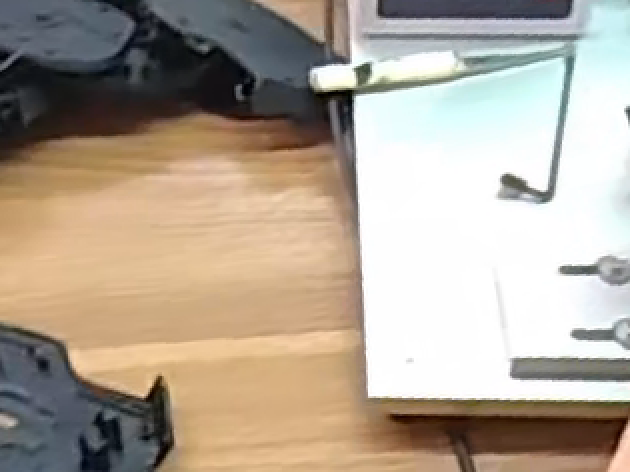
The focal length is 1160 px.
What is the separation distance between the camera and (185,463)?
0.412 metres

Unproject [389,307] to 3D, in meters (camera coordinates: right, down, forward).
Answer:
(0.027, 0.026, 0.433)

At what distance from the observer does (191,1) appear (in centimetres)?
55.4

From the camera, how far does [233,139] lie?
0.537 meters

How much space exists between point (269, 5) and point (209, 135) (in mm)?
103

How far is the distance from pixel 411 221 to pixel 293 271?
53 mm

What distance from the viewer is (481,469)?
0.412 metres

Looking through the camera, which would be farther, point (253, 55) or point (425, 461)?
point (253, 55)

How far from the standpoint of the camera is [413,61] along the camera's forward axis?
0.516m

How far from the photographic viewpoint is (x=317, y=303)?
0.466m

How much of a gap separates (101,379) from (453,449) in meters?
0.131

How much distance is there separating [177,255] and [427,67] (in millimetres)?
139

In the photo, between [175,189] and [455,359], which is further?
[175,189]

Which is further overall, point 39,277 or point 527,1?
point 527,1

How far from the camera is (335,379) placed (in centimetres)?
44.1

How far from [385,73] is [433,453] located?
0.176 meters

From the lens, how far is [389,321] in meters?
0.428

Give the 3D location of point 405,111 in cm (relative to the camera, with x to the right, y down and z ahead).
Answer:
(3.8, -5.4, 50.2)

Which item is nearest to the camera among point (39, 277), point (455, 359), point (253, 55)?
point (455, 359)

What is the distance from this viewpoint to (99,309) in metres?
0.462

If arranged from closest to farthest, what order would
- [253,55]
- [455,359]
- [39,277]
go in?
[455,359], [39,277], [253,55]

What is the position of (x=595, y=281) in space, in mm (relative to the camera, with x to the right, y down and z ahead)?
(101, 16, 431)

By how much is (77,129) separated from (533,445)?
0.241 metres
